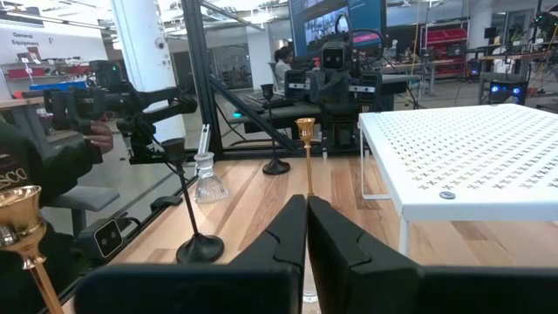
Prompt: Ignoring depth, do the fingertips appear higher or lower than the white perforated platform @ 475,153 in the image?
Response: lower

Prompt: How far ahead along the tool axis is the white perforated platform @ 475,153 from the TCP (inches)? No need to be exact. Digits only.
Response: 6

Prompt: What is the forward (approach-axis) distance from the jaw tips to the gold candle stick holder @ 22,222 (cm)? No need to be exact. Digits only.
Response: 5

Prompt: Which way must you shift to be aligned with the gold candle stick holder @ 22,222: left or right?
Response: left

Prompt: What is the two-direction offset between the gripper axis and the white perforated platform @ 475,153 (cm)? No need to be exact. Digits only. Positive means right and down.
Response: 17, 3

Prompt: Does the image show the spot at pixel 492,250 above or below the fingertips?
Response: below

